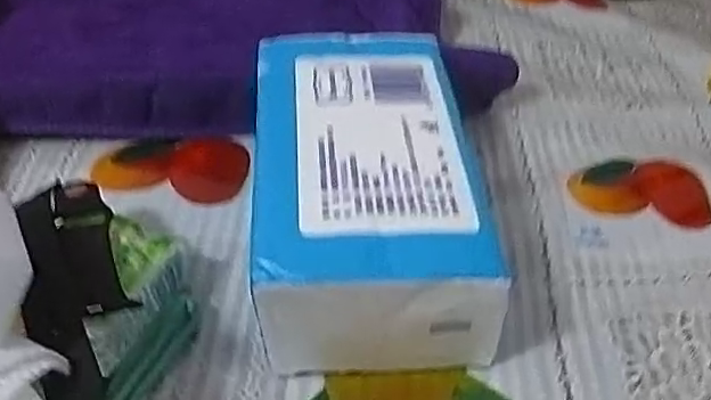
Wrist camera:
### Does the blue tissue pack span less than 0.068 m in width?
Nope

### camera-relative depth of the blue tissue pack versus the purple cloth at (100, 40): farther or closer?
Closer

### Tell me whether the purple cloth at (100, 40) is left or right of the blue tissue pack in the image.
Left

